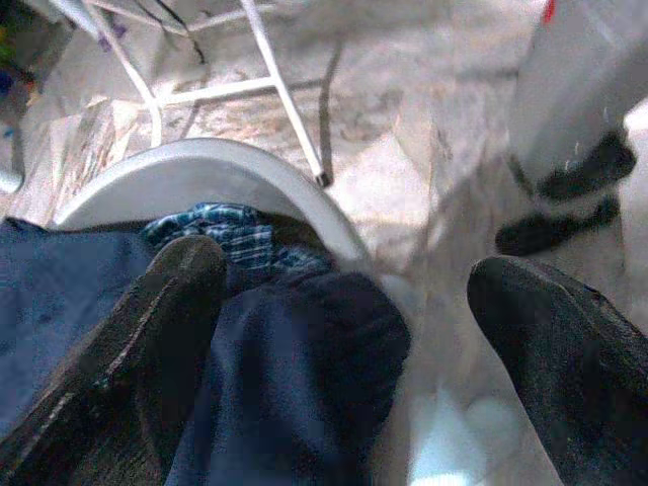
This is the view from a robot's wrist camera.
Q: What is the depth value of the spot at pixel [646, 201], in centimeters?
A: I'd estimate 65.8 centimeters.
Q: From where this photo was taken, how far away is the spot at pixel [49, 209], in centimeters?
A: Depth: 137.5 centimeters.
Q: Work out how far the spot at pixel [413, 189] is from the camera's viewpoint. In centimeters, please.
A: 82.5 centimeters from the camera.
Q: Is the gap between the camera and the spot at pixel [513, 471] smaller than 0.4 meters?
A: no
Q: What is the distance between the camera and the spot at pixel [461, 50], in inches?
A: About 34.6 inches.
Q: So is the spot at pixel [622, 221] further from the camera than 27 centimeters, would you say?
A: yes
